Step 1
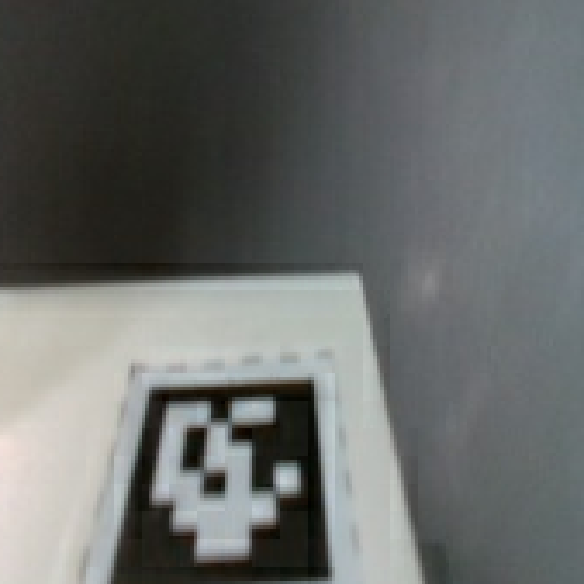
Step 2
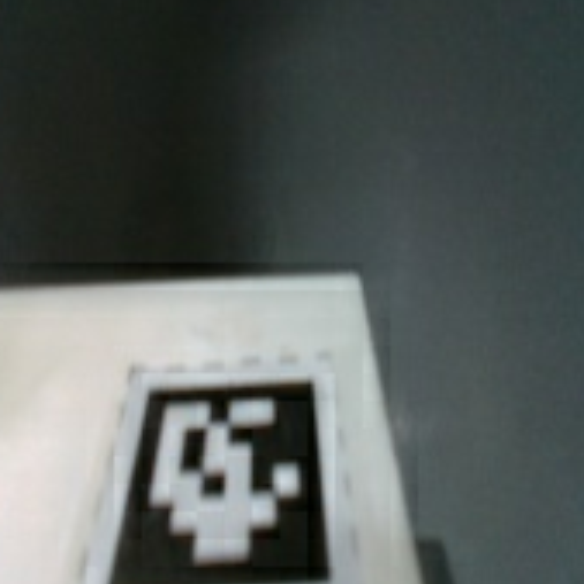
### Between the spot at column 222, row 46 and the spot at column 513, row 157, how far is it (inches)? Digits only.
2.8

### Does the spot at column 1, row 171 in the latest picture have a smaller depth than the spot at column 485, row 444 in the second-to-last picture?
Yes

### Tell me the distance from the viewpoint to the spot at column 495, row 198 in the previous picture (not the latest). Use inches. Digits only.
5.4

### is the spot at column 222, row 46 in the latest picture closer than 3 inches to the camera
No

